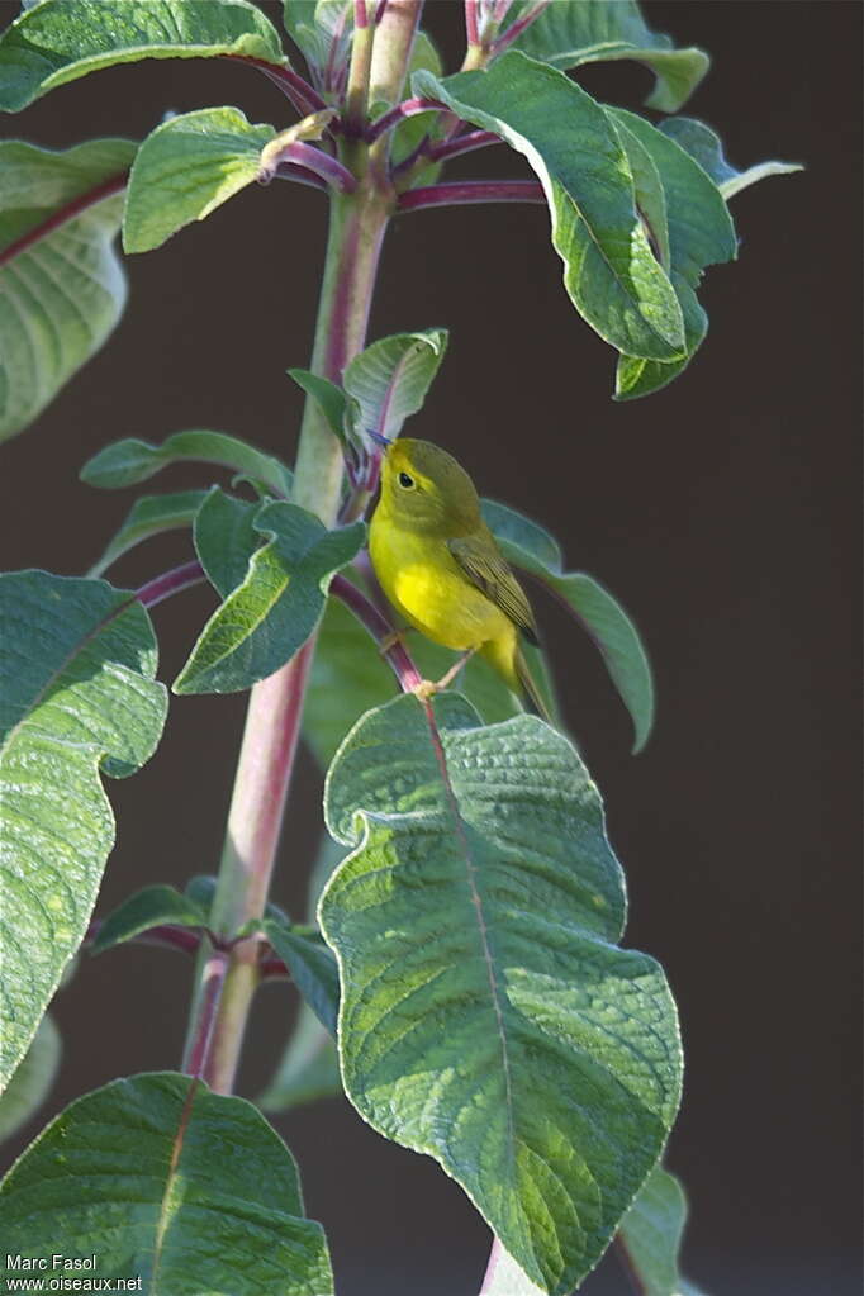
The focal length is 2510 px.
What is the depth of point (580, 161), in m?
0.709
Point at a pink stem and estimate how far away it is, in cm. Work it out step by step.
Location: (470, 193)
Edges: (397, 202), (541, 188)
Span in pixels = √((541 - 397)² + (202 - 188)²) = 145 px
Physical span ≈ 4.7 cm
Depth = focal length × physical span / span in pixels = 2510 × 4.7 / 145 = 81.4 cm
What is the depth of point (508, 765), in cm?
75.5
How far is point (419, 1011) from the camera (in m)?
0.695
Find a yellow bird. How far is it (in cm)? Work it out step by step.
Location: (450, 565)
Edges: (388, 449), (545, 718)
Span in pixels = √((545 - 388)² + (718 - 449)²) = 311 px
Physical span ≈ 11.9 cm
Depth = focal length × physical span / span in pixels = 2510 × 11.9 / 311 = 96.0 cm
